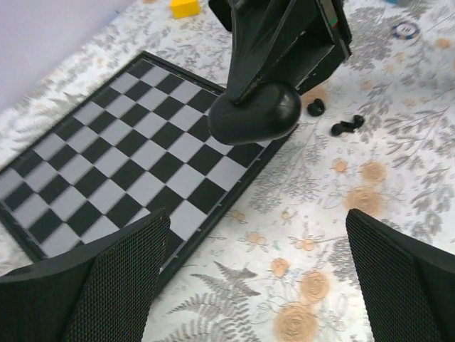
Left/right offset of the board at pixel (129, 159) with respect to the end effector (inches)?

left: 6.8in

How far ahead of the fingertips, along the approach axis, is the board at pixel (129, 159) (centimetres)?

about 18.6cm

